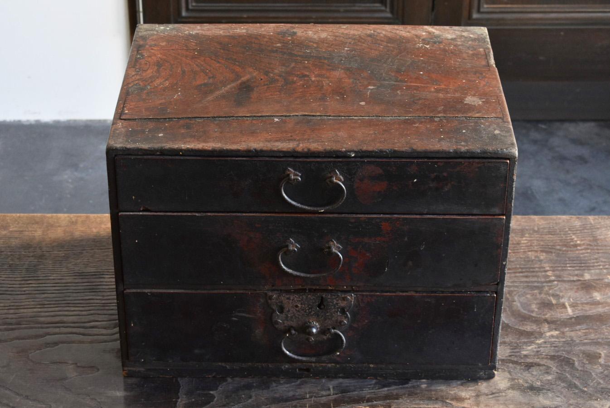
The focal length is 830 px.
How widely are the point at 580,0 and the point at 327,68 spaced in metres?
1.86

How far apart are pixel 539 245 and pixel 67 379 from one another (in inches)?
33.5

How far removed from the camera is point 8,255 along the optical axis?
1.48m

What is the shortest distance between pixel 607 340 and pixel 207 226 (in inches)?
25.8

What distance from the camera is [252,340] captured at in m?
1.22

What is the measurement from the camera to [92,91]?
298 centimetres

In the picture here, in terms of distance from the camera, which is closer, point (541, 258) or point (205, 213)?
point (205, 213)

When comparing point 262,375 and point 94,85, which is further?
point 94,85

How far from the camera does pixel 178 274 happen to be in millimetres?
1164

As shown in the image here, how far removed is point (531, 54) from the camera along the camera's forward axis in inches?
115

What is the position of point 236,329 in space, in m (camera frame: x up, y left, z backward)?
(-0.18, 0.10, -1.21)

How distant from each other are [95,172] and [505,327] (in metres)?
1.81

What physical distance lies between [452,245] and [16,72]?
7.39 ft

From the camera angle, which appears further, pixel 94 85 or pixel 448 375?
pixel 94 85

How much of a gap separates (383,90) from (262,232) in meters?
0.29

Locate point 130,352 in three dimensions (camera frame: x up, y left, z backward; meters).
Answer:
(-0.22, 0.26, -1.22)

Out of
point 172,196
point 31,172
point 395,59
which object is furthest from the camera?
point 31,172

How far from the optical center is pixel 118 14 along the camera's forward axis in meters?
2.84

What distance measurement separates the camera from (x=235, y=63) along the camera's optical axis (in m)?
1.30

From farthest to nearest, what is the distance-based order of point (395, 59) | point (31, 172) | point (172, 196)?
point (31, 172)
point (395, 59)
point (172, 196)

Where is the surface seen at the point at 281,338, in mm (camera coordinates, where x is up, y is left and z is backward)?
(-200, 35, -1226)

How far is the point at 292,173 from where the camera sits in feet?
3.53

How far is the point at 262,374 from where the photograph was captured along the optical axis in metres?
1.25
